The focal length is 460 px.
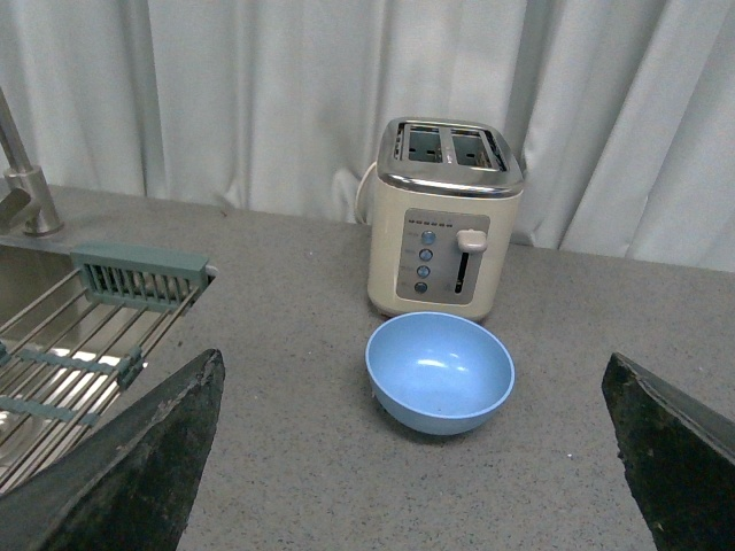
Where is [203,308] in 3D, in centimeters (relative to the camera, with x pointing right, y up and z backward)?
(-19.8, -3.1, -55.6)

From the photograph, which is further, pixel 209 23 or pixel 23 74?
pixel 23 74

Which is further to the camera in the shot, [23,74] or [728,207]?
[23,74]

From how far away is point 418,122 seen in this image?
610 mm

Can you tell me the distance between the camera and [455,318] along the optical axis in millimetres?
470

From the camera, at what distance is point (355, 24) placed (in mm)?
620

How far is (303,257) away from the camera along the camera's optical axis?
666 millimetres

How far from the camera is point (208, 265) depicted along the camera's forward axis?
63.9 cm

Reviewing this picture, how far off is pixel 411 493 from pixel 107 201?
72.0 centimetres

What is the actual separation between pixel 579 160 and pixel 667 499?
25.81 inches

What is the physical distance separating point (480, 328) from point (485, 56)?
0.371 meters

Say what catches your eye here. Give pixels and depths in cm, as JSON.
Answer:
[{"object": "curtain", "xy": [231, 103], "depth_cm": 71.3}]

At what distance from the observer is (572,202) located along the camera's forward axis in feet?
2.249

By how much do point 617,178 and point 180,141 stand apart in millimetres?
662

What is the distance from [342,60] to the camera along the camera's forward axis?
64.1cm

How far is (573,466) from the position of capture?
39.7cm

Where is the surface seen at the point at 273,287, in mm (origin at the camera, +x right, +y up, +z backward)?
(-121, -7, -600)

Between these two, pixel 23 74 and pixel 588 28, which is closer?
pixel 588 28
